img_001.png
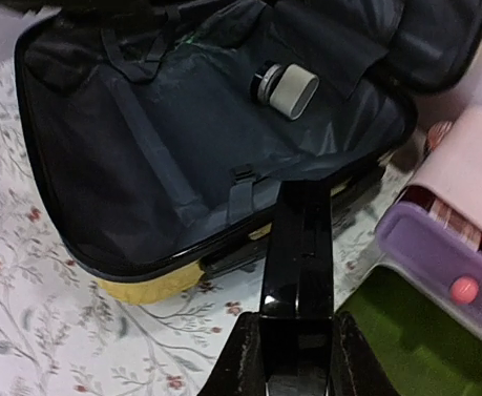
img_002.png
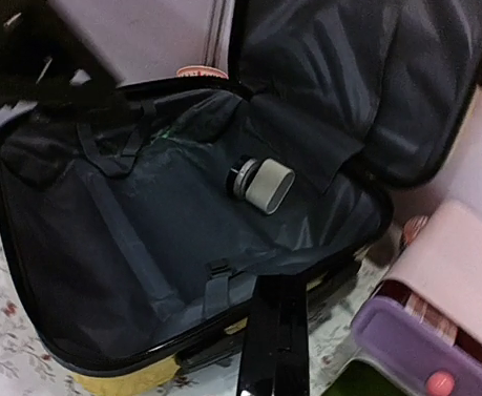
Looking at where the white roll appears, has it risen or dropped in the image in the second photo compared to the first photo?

dropped

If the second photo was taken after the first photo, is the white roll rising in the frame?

no

